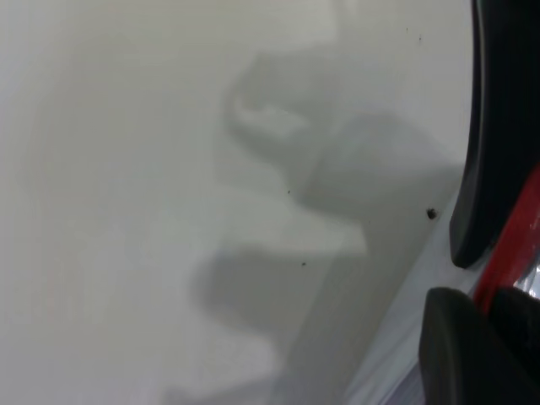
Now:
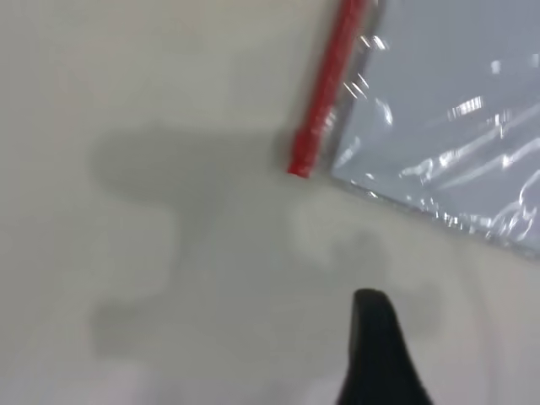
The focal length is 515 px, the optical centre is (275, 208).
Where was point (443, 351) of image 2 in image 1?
out of view
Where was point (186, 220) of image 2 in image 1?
out of view
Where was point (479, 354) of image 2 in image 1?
out of view
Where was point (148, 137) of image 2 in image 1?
out of view
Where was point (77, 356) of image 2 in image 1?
out of view
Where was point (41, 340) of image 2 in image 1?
out of view
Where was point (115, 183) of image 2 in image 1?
out of view
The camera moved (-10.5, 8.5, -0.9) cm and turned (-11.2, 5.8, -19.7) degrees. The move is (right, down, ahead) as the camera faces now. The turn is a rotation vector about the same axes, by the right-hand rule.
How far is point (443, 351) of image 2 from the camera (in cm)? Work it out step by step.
Same point in image 1: out of view, so can't triangulate
Estimated depth ~ 25.5 cm
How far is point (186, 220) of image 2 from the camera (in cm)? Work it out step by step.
Same point in image 1: out of view, so can't triangulate
Estimated depth ~ 23.2 cm
